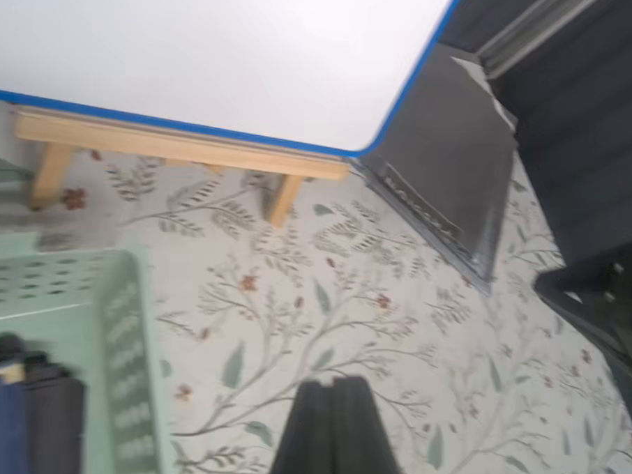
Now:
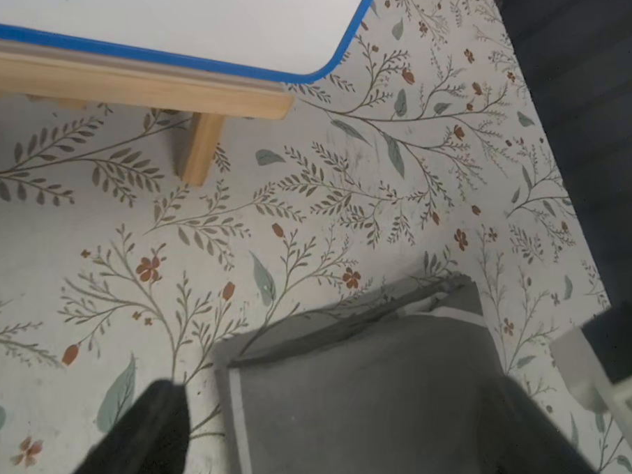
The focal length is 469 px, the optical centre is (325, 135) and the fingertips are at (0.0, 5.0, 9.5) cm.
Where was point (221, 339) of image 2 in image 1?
[296, 335]
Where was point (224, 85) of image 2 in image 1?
[307, 157]
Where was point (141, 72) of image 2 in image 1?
[261, 149]
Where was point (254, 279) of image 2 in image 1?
[315, 295]
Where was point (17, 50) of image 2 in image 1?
[201, 139]
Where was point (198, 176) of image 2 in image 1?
[279, 221]
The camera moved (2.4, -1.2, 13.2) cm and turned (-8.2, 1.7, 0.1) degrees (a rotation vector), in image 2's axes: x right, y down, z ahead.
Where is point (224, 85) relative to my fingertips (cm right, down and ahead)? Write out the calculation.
Same point in image 1: (307, 157)
Lens distortion: small
With the camera's turn undone = (307, 157) rotated by (8.2, -1.7, -0.1) degrees = (293, 90)
Parallax in x = 293 - 224 = 69 px
Pixels from centre = 293 - 325 = -32 px
Depth = (focal length · move right - pixels from centre · move ahead) / parallax = (469 · 2.4 - (-32) · 13.2) / 69 = (1125.6 - (-422.4)) / 69 = 1548 / 69 = 22.4 cm
Right of the camera = (x - centre x) · depth / focal length = (224 - 325) · 22.4 / 469 = -4.8 cm
Down from the camera = (y - centre y) · depth / focal length = (85 - 135) · 22.4 / 469 = -2.4 cm
Offset = (right, down, depth) - fingertips = (-4.8, -2.4, 22.4) - (0.0, 5.0, 9.5) = (-4.8, -7.4, 12.9) cm
Between the fingers? no
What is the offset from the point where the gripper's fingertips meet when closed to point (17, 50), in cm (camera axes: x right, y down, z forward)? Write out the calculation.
Same point in image 1: (201, 139)
Lens distortion: small
With the camera's turn undone = (201, 139) rotated by (8.2, -1.7, -0.1) degrees = (185, 71)
Parallax in x = 185 - 17 = 168 px
Pixels from centre = 185 - 325 = -140 px
Depth = (focal length · move right - pixels from centre · move ahead) / parallax = (469 · 2.4 - (-140) · 13.2) / 168 = (1125.6 - (-1848)) / 168 = 2973.6 / 168 = 17.7 cm
Right of the camera ≈ -11.6 cm
Down from the camera ≈ -3.0 cm
Offset = (right, down, depth) - fingertips = (-11.6, -3.0, 17.7) - (0.0, 5.0, 9.5) = (-11.6, -8.0, 8.2) cm
Between the fingers? no
